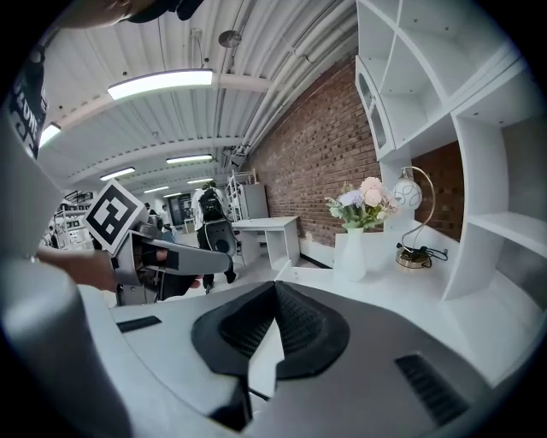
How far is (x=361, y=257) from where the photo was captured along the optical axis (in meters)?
0.390

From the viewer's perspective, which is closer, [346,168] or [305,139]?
[346,168]

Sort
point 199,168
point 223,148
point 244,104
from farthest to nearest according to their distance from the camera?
point 199,168 > point 223,148 > point 244,104

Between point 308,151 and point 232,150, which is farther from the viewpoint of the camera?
point 232,150

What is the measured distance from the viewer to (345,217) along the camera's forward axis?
0.403m

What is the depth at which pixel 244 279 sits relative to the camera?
1.801m

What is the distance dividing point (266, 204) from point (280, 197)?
2.197 ft

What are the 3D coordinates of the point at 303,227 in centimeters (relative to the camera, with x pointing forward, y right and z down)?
(206.5, 46.8, 14.4)

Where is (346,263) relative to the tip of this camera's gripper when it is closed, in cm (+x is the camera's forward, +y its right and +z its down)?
(31.8, 26.9, 11.5)

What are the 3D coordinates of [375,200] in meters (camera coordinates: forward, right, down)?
(0.289, 0.265, -0.047)

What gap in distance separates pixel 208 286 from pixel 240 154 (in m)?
3.321

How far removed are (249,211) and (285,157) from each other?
143.6 cm

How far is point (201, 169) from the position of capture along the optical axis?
419.5 centimetres

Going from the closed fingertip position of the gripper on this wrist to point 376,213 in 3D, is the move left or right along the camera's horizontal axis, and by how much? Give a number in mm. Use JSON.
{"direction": "right", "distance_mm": 290}

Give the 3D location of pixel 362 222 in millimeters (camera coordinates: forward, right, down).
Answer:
(369, 282, 15)

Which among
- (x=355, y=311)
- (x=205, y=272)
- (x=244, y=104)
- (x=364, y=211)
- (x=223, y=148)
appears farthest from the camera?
(x=223, y=148)

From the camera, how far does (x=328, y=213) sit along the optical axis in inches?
61.53

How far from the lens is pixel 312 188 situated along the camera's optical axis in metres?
1.730

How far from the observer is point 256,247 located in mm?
2425

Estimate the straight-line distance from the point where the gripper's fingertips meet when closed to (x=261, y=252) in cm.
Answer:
250.9

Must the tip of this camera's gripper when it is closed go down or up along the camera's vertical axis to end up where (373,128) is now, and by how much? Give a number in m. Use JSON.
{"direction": "up", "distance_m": 0.654}

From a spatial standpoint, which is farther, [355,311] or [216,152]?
[216,152]

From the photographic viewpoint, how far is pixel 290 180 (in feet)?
7.081

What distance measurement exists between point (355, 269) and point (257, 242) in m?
2.159

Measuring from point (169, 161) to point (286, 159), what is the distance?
121.57 inches

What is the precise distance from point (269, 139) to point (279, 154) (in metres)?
0.525

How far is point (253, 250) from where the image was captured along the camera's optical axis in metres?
2.345
